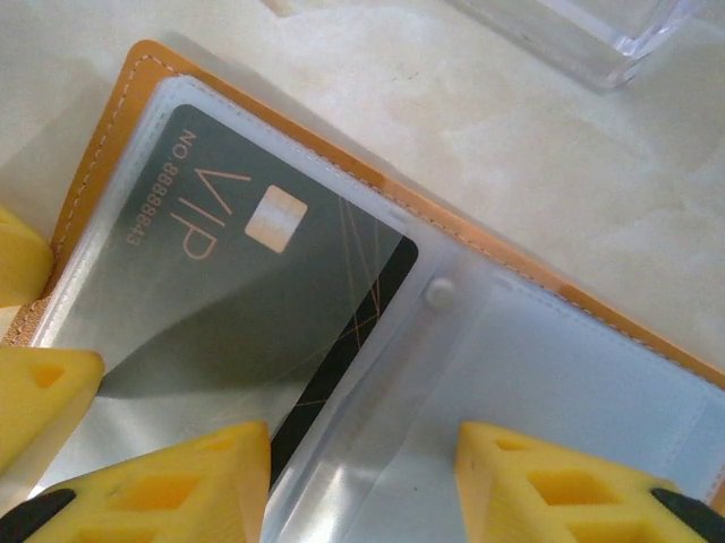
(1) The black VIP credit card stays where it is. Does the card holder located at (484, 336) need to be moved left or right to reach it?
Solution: Left.
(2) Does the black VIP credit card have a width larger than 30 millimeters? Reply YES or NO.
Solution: YES.
